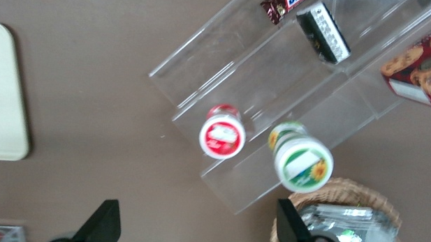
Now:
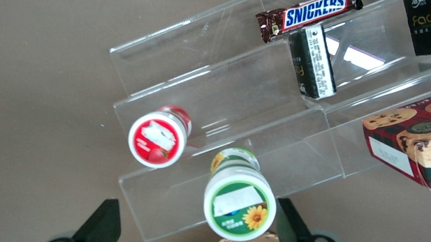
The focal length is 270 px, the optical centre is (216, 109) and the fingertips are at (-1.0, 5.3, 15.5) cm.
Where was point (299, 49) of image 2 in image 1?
[309, 28]
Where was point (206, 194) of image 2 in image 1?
[277, 166]
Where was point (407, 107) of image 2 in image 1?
[415, 47]
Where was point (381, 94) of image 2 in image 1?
[389, 43]
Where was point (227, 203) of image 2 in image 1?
[295, 168]
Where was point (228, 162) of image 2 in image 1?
[283, 138]
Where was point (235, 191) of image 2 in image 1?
[298, 158]
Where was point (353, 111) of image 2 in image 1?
[370, 62]
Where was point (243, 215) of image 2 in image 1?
[308, 173]
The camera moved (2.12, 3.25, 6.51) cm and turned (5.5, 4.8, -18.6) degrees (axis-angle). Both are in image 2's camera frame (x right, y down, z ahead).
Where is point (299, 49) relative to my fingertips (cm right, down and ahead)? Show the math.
Match in image 1: (309, 28)
Lens distortion: small
Corrected for the turn = (309, 28) rotated by (-5.5, -4.8, 18.6) degrees = (299, 85)
Disparity in y = 85 - 49 = 36 px
Pixels from centre = 85 - 109 = -24 px
Depth = (focal length * move down - pixels from centre * move ahead) / disparity = (270 * 3.25 - (-24) * 6.51) / 36 = (877.5 - (-156.24)) / 36 = 1033.74 / 36 = 28.7 cm
Right of the camera = (x - centre x) * depth / focal length = (299 - 216) * 28.7 / 270 = 8.8 cm
Down from the camera = (y - centre y) * depth / focal length = (49 - 109) * 28.7 / 270 = -6.4 cm
Offset = (right, down, depth) - fingertips = (8.8, -6.4, 28.7) - (-1.0, 5.3, 15.5) = (9.8, -11.7, 13.2) cm
Is that point where the fingertips would close? no
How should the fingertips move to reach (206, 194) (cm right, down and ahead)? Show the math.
Match in image 1: (277, 166)
Lens distortion: small
Corrected for the turn = (277, 166) rotated by (-5.5, -4.8, 18.6) degrees = (230, 206)
Disparity in x = 230 - 206 = 24 px
Pixels from centre = 230 - 216 = 14 px
Depth = (focal length * move right - pixels from centre * move ahead) / disparity = (270 * 2.12 - 14 * 6.51) / 24 = (572.4 - 91.14) / 24 = 481.26 / 24 = 20.1 cm
Right of the camera = (x - centre x) * depth / focal length = (206 - 216) * 20.1 / 270 = -0.7 cm
Down from the camera = (y - centre y) * depth / focal length = (194 - 109) * 20.1 / 270 = 6.3 cm
Offset = (right, down, depth) - fingertips = (-0.7, 6.3, 20.1) - (-1.0, 5.3, 15.5) = (0.3, 1.0, 4.6) cm
Is that point where the fingertips would close? no
